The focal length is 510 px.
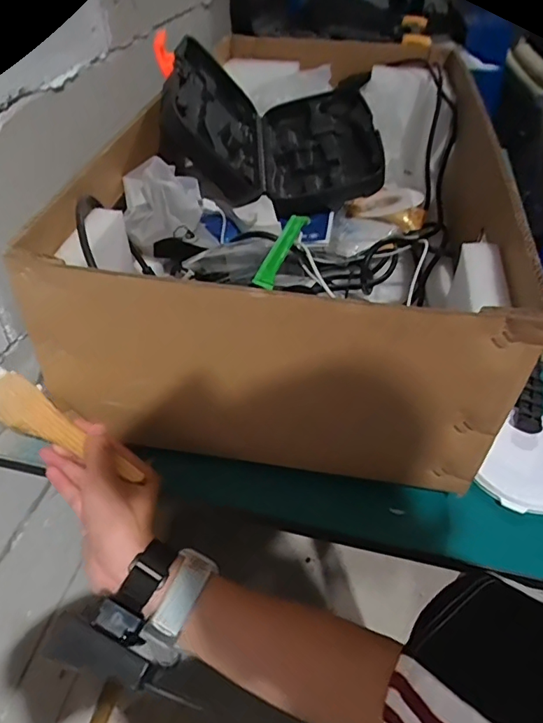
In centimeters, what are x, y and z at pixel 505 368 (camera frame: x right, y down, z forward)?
(16.3, 0.5, 35.5)

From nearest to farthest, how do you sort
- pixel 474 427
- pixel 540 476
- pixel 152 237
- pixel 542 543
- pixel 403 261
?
pixel 474 427
pixel 542 543
pixel 540 476
pixel 152 237
pixel 403 261

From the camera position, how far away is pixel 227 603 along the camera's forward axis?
0.380m

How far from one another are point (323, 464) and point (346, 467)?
21 mm

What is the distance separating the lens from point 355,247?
2.010 ft

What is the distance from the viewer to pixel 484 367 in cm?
35.7

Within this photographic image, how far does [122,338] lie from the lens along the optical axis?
0.408 m

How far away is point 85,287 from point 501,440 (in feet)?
1.409

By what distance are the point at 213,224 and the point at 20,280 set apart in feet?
1.008

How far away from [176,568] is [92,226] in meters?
0.303

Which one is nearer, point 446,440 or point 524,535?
point 446,440

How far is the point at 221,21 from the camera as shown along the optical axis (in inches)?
38.97

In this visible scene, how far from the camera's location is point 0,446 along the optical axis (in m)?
0.501

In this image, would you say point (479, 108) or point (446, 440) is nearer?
point (446, 440)

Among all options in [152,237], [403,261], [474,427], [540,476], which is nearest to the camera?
[474,427]

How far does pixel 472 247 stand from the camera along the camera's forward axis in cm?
45.1

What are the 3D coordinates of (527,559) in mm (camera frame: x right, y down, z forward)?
(222, 172, 442)

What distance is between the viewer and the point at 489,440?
407mm

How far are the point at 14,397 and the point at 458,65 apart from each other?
2.925 feet

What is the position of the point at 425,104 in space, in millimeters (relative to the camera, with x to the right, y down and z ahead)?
(260, -435, 863)

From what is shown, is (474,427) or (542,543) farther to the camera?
(542,543)

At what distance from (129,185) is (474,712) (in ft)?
1.762

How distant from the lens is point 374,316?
1.086 ft
